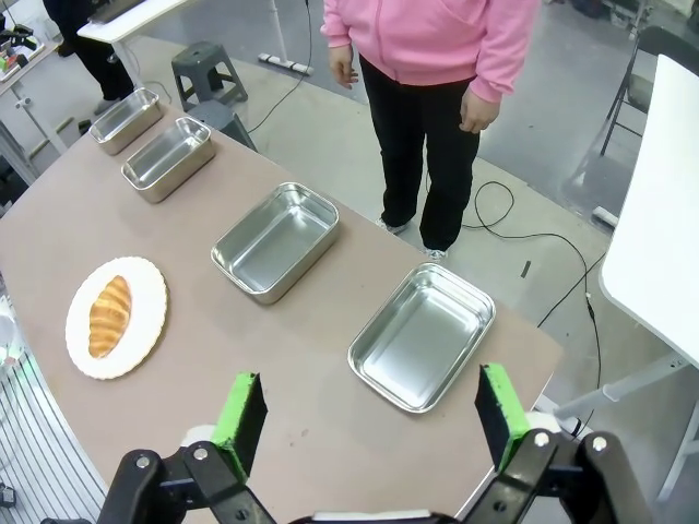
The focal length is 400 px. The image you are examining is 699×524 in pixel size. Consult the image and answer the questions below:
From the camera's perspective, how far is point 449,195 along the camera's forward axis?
1272 mm

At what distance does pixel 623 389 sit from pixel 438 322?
66.4 cm

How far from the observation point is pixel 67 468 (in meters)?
0.599

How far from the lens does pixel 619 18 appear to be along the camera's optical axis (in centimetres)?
258.7

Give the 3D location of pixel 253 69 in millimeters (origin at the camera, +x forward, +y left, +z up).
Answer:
(2569, 702, 1461)

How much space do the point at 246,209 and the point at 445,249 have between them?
104.5 cm

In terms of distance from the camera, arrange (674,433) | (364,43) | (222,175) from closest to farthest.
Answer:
(222,175), (364,43), (674,433)

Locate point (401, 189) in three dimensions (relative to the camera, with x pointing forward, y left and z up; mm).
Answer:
(1452, -191, 301)

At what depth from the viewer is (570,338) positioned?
1.397m

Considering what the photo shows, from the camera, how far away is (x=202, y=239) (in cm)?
65.8

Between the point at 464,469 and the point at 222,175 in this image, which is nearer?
the point at 464,469

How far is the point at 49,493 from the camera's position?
0.569 meters

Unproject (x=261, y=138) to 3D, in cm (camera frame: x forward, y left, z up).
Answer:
(216.5, 51.4, 76.2)

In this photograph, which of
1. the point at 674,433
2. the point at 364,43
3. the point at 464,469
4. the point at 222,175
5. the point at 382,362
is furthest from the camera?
the point at 674,433

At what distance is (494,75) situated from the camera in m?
0.709

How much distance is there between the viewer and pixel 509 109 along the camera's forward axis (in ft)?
6.845

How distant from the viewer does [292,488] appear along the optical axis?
0.453 metres

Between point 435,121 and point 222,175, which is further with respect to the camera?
point 435,121

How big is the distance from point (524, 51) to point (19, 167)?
232.3 centimetres

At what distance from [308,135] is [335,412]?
1.891m

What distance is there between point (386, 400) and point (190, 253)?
407 millimetres

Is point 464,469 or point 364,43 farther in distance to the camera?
point 364,43

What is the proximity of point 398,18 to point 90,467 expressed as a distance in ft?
3.581
